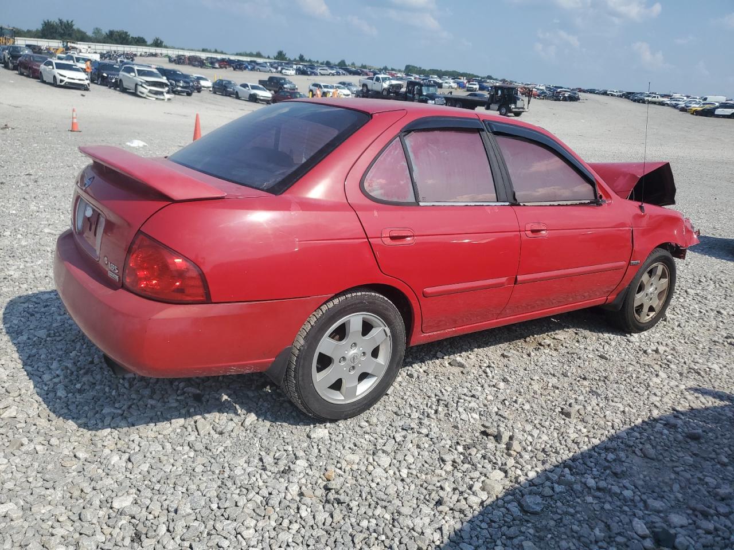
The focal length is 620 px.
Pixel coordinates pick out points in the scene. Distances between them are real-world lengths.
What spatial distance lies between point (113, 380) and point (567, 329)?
3500 millimetres

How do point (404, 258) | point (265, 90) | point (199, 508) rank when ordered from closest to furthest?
point (199, 508)
point (404, 258)
point (265, 90)

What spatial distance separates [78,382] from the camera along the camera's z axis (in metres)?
3.52

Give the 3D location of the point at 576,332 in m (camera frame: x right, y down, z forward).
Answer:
(1.72, 0.47, 5.07)

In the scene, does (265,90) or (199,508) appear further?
(265,90)

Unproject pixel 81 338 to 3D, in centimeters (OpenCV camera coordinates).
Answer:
(-186, 42, 402)

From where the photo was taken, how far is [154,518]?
258 cm

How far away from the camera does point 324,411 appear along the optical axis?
328cm

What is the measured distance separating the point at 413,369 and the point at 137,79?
3536 cm

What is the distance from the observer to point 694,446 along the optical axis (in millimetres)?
3510

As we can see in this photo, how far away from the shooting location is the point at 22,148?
1181 cm

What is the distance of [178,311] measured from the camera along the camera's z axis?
8.95 feet

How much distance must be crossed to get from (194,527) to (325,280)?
1239 millimetres

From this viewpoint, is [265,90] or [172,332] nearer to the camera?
[172,332]

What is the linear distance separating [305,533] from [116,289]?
4.53 feet

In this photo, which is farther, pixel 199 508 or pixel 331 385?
pixel 331 385

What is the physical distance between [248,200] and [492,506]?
1823 mm

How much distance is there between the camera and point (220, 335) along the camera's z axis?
2834 mm

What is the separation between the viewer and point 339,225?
3.06 metres

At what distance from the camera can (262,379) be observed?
3.81m

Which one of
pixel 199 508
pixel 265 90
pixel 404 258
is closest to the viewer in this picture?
pixel 199 508

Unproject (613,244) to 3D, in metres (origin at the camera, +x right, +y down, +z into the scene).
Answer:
(1.80, -0.22, 4.50)

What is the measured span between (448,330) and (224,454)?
1523 mm
